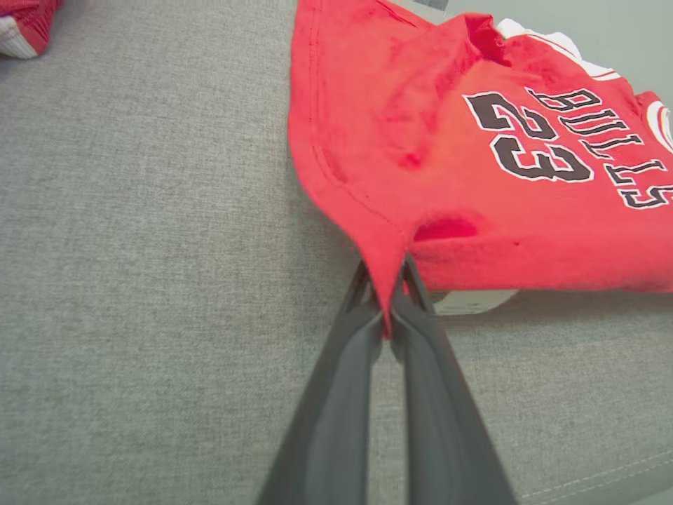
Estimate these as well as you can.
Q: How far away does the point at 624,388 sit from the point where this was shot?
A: Approximately 164 millimeters.
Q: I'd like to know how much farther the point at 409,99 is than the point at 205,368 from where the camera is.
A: The point at 409,99 sits 70 millimeters further back.
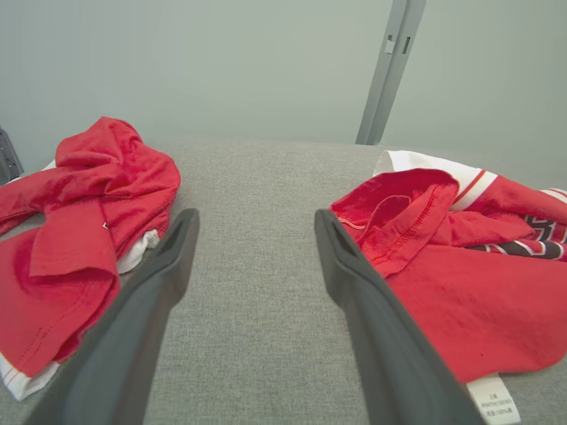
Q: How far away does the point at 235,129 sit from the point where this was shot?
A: Approximately 710 millimeters.
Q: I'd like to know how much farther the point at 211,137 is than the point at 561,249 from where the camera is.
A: The point at 211,137 sits 168 millimeters further back.
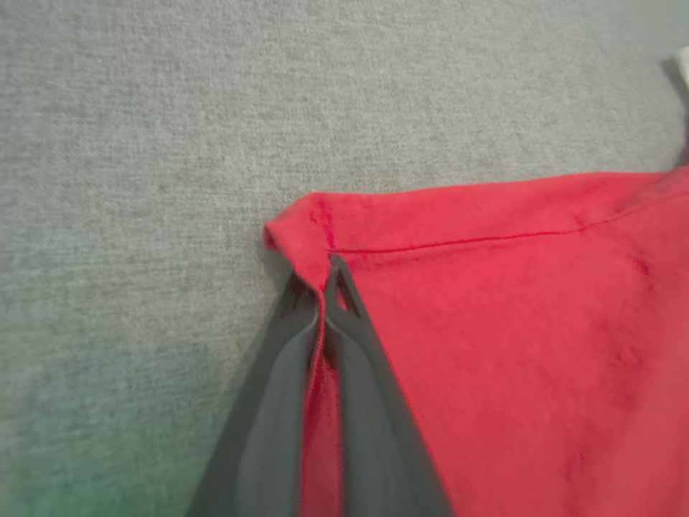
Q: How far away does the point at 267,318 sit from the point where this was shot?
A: Approximately 82 millimeters.
